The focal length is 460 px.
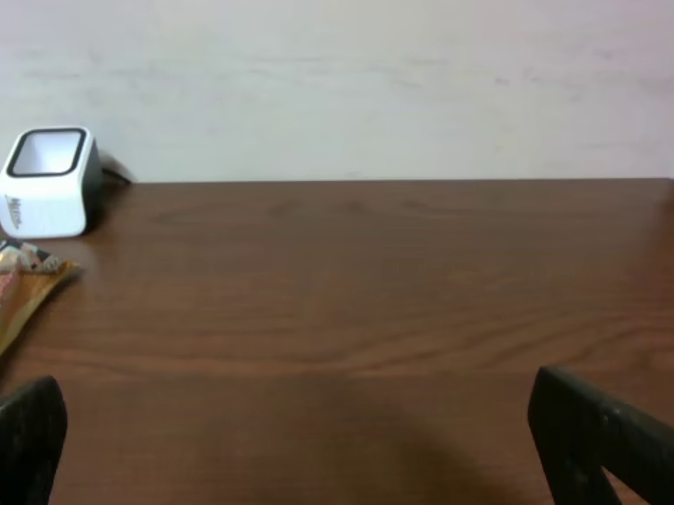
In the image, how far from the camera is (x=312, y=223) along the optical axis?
512 mm

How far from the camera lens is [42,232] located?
44.9cm

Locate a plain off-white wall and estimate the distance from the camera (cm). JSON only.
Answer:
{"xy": [378, 84], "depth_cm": 56.5}

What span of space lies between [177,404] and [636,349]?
0.338 meters

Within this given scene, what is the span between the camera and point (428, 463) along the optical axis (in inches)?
10.57

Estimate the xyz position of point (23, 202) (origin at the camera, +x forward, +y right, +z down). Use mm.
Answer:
(430, -320, -51)

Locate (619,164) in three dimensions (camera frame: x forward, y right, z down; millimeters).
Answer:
(659, 382, -120)

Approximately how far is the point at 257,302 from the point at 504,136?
41.6 centimetres

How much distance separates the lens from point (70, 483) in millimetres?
238

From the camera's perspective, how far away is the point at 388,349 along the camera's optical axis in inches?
13.63

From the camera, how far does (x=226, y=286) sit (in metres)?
0.402

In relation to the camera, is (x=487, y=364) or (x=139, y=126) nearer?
(x=487, y=364)

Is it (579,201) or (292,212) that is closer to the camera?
(292,212)

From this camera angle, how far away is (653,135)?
643 mm

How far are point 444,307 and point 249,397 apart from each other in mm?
183

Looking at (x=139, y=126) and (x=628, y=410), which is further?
(x=139, y=126)

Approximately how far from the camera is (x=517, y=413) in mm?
305

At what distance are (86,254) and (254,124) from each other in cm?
26.0
